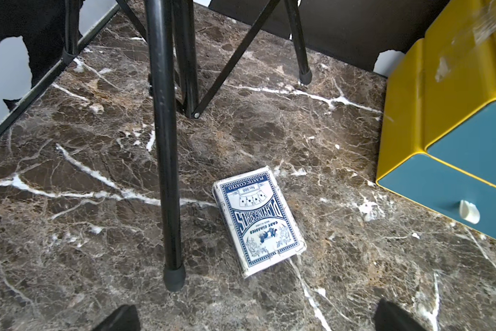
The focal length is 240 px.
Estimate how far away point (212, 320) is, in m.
0.21
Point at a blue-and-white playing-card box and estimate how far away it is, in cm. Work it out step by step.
Pixel: (265, 233)
Endpoints: (242, 174), (275, 263)
Span in pixels = sqrt((275 - 242)^2 + (263 - 174)^2) = 95 px
Physical span ≈ 9.0 cm
Depth = focal length * physical span / span in pixels = 240 * 9.0 / 95 = 22.7 cm
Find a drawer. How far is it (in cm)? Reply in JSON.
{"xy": [422, 178], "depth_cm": 27.4}
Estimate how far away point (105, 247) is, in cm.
22.1
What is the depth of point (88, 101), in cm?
28.5
